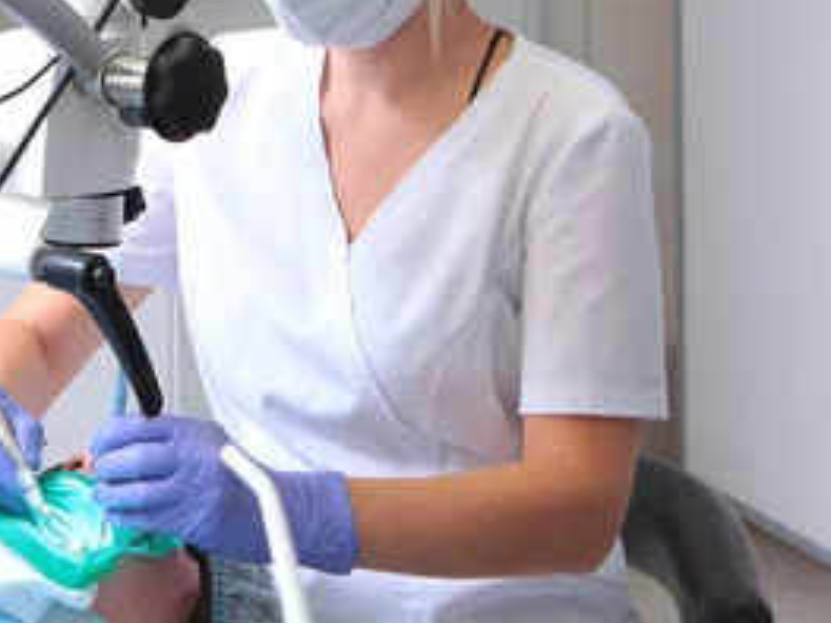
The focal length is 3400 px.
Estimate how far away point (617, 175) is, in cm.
242.5
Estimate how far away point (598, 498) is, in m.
2.351
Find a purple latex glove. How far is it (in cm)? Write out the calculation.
Position in the image: (213, 494)
Opposite edges: (96, 453), (355, 542)
Size in the image = sqrt((355 - 96)**2 + (542 - 453)**2) = 274 px
Actual size ~ 17.6 cm
Depth = focal length * actual size / size in the image = 3400 * 17.6 / 274 = 218.4 cm
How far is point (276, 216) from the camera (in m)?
2.553
